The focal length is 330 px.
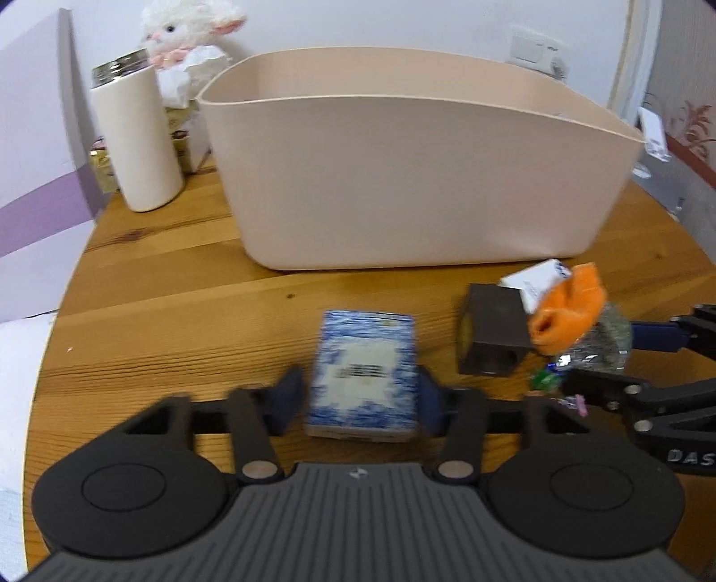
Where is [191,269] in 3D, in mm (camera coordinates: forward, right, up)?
(219, -121, 16)

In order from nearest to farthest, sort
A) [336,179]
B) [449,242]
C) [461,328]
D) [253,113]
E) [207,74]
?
[253,113] < [336,179] < [461,328] < [449,242] < [207,74]

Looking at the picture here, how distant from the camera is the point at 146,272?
0.217 metres

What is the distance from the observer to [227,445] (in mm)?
138

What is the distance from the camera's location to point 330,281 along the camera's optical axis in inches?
8.39

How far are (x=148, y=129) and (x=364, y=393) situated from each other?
0.276 m

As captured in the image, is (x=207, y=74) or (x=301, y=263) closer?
(x=301, y=263)

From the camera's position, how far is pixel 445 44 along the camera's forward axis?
465 millimetres

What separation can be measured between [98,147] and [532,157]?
1.352ft

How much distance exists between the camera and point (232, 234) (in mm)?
245

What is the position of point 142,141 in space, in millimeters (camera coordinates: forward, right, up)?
(225, -190, 131)

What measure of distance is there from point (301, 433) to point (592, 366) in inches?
6.25

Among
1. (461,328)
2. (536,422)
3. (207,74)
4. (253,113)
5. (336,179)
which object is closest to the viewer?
(536,422)

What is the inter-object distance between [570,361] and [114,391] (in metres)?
0.260

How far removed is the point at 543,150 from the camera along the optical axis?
0.144 m

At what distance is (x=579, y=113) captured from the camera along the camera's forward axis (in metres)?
0.222

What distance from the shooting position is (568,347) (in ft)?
0.494

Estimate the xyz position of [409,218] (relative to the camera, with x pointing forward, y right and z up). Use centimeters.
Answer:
(18.0, 2.8, 4.0)

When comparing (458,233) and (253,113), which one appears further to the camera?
(458,233)

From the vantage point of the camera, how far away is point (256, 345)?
180 millimetres

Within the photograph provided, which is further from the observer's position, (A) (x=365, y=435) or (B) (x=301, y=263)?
(B) (x=301, y=263)

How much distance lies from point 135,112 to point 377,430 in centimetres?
29.3

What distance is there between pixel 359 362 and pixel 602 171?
184mm
